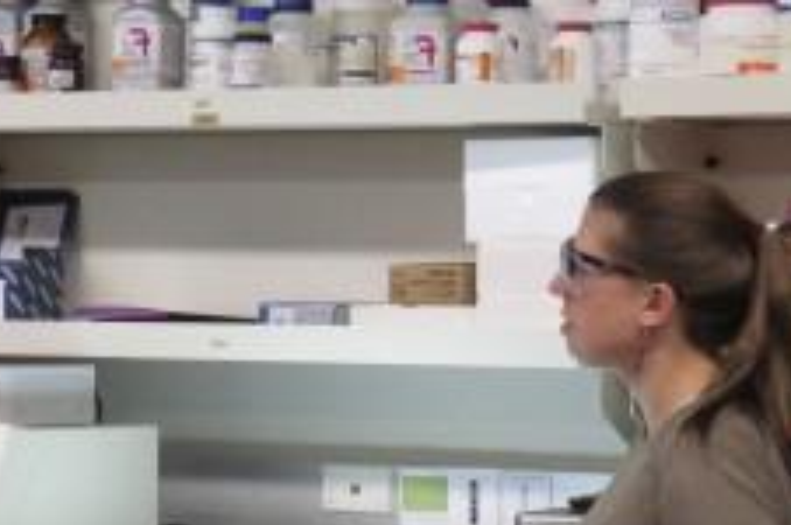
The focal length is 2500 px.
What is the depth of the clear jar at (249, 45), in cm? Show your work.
Edge pixels: (253, 4), (247, 87)
Real size: about 11.1 cm
Apparent size = sqrt((253 - 247)^2 + (87 - 4)^2) = 83 px
Depth = focal length * real size / apparent size = 2500 * 11.1 / 83 = 334.3 cm
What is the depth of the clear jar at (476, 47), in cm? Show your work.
Edge pixels: (476, 20), (476, 84)
Real size: about 8.2 cm
Apparent size = 84 - 20 = 64 px
Depth = focal length * real size / apparent size = 2500 * 8.2 / 64 = 320.3 cm
